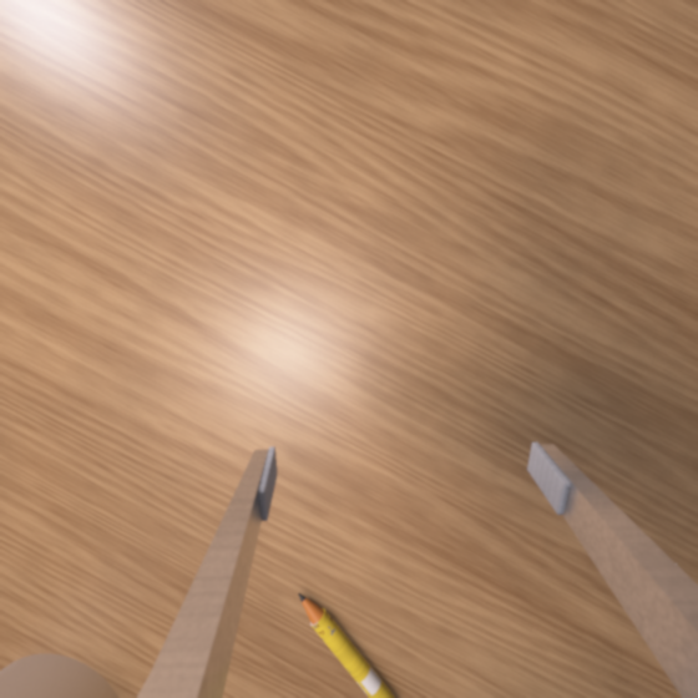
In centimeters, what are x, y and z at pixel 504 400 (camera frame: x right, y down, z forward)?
(7.8, 2.6, 20.7)

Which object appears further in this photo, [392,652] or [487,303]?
[392,652]

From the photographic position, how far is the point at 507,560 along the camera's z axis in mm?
215

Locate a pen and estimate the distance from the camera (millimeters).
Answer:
[345, 651], 215 millimeters

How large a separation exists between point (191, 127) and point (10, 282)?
0.410 feet

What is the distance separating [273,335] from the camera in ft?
0.692

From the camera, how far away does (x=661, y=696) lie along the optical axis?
0.217 meters

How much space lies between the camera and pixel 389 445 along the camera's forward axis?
0.698ft

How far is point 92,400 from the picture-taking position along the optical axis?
220 millimetres

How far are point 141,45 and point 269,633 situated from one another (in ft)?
1.021

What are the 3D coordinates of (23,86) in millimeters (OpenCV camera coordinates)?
(-163, -131, 207)

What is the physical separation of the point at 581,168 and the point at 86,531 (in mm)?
317

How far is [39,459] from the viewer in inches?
8.86

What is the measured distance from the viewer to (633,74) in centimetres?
18.9

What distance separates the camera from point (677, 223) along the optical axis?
0.194 metres

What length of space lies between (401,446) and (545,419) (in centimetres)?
7.3

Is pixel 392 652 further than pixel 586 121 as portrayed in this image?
Yes
